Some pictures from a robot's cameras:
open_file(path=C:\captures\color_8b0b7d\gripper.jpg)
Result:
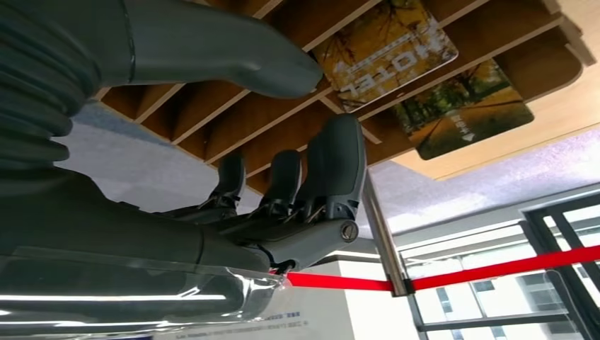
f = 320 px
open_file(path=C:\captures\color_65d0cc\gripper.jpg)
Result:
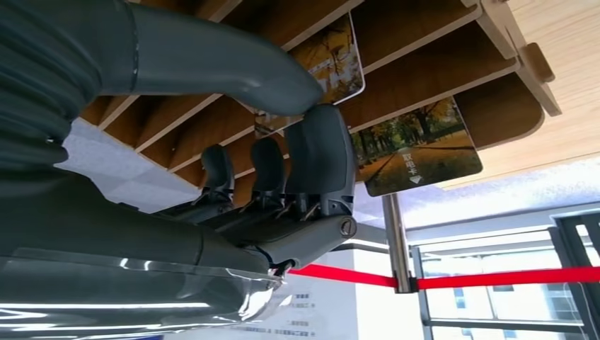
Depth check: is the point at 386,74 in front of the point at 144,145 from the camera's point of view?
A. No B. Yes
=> B. Yes
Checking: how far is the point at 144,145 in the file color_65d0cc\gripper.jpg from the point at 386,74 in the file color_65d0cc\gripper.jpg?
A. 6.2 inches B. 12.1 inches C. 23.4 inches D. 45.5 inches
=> A. 6.2 inches
